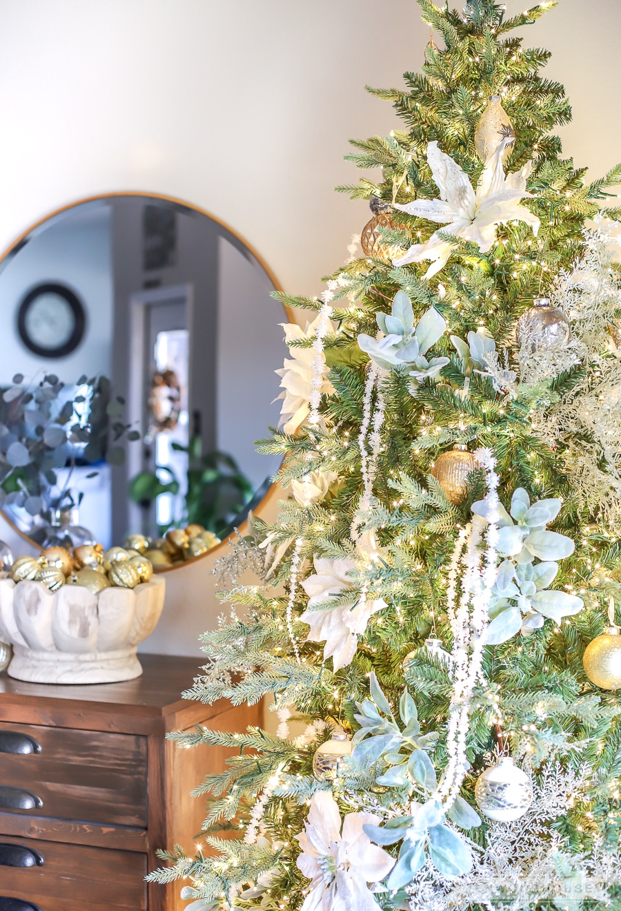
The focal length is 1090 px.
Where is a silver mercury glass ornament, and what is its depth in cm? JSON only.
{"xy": [504, 791], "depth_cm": 155.9}
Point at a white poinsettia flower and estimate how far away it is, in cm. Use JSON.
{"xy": [467, 205], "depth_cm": 168.1}
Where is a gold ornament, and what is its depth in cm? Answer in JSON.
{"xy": [493, 129], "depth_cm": 181.5}
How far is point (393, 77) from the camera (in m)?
2.566
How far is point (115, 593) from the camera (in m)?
2.355
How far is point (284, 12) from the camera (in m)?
2.702
